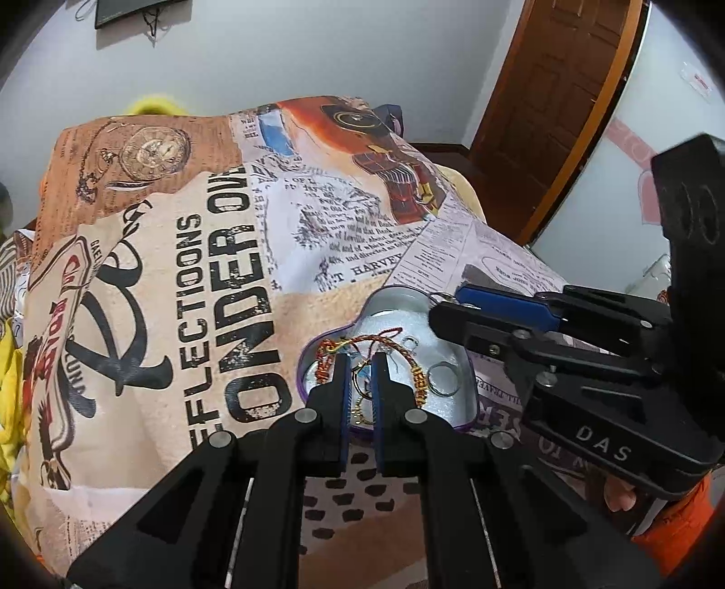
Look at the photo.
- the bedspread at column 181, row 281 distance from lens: 18 cm
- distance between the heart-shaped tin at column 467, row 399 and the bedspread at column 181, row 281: 21 cm
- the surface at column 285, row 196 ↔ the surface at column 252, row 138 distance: 35 cm
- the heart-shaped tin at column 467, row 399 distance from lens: 14 cm
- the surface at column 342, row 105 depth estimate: 56 cm
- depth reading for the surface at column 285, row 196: 25 cm
